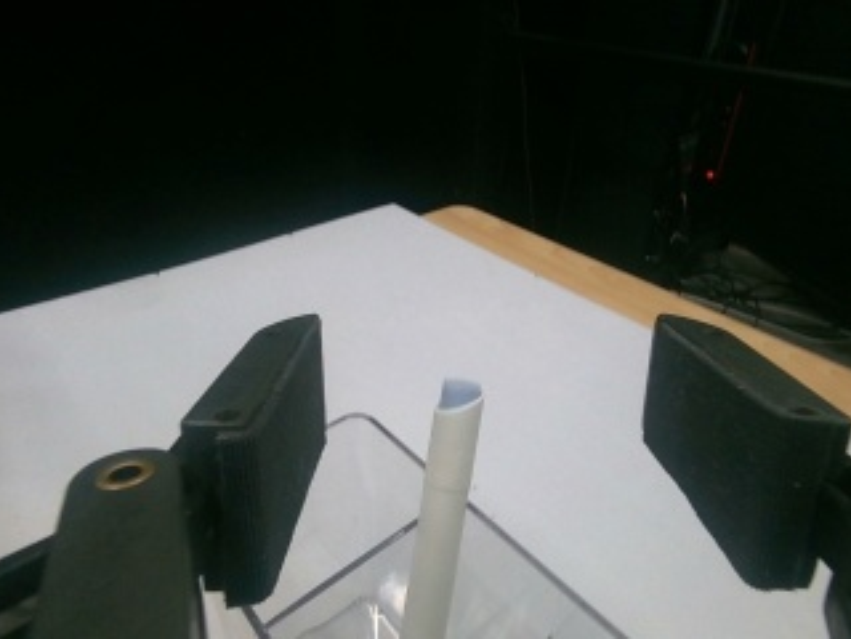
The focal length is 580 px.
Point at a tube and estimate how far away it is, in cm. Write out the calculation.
Pixel: (442, 520)
Edge pixels: (421, 507), (465, 513)
Size in the image = √((465 − 421)² + (513 − 507)²) = 44 px
Physical size ≈ 1.2 cm
Depth = focal length × physical size / size in the image = 580 × 1.2 / 44 = 15.8 cm
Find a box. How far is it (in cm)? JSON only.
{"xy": [519, 557], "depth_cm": 15.3}
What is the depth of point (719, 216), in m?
1.998
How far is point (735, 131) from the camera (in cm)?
189.0
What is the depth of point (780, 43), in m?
1.715
